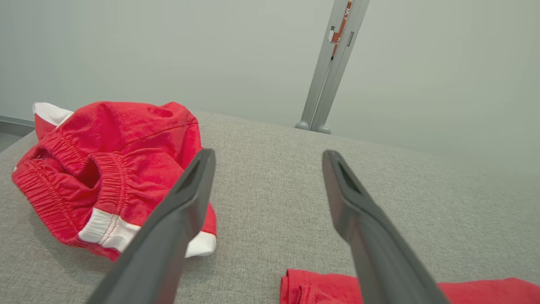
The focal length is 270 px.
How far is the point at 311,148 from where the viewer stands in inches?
15.99

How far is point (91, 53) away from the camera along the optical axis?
0.678 meters

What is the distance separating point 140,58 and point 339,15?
51.9 centimetres

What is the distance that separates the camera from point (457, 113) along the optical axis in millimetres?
755

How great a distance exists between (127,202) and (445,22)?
30.11 inches

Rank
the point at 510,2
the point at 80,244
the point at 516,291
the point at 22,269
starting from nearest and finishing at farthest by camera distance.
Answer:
1. the point at 80,244
2. the point at 22,269
3. the point at 516,291
4. the point at 510,2

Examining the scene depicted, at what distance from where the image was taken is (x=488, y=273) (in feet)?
0.878

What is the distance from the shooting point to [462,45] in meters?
0.656

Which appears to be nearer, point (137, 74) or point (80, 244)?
point (80, 244)

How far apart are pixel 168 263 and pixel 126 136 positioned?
200 millimetres

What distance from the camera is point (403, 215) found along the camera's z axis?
1.024ft

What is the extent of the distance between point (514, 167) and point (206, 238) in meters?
1.045

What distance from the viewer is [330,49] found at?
2.203 ft

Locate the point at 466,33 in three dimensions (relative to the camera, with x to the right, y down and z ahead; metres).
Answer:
(0.479, -0.288, 0.641)

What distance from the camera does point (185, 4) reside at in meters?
0.616

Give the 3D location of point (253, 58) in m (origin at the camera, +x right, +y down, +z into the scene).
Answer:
(-0.043, -0.243, 0.686)

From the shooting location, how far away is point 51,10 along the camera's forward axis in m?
0.618

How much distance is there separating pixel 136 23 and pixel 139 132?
549mm

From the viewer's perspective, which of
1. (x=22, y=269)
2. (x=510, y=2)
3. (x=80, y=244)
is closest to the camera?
(x=80, y=244)

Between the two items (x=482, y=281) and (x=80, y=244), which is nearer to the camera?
(x=80, y=244)

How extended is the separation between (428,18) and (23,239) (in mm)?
813

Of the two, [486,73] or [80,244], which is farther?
[486,73]

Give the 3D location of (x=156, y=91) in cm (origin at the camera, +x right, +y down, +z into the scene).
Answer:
(-32.1, -17.1, 73.6)
